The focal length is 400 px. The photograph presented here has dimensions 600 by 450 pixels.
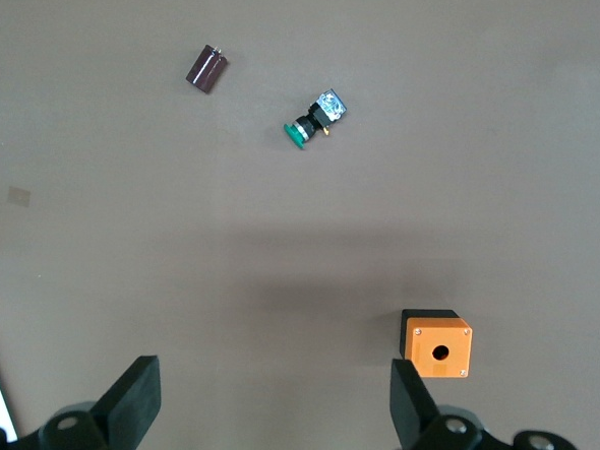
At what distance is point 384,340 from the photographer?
57.7 cm

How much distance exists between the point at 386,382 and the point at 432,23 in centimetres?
50.5

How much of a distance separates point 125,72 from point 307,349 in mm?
458

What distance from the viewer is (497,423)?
598mm

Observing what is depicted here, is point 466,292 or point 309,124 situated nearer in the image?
point 309,124

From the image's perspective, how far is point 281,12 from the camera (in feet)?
1.63

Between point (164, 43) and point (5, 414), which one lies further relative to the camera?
point (5, 414)

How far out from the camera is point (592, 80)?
506 millimetres

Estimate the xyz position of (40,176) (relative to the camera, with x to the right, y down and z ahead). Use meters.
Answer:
(-0.358, -0.067, 0.541)

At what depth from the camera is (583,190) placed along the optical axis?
53.2 centimetres

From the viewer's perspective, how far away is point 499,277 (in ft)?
1.82

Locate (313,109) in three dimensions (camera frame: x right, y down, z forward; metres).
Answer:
(0.018, -0.147, 0.498)

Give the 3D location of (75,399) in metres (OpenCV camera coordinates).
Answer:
(-0.344, 0.269, 0.604)

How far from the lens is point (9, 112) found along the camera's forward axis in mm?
526

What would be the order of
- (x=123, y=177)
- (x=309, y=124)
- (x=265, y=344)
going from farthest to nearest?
(x=265, y=344) > (x=123, y=177) > (x=309, y=124)

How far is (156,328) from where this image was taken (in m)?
0.58

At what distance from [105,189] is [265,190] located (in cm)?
22.2

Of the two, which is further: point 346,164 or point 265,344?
point 265,344

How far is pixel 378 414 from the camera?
1.964 feet

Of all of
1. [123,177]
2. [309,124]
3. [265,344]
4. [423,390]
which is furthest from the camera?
[265,344]

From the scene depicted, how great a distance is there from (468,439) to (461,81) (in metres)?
0.51

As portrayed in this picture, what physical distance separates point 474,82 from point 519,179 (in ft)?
0.47

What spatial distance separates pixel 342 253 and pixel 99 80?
399mm
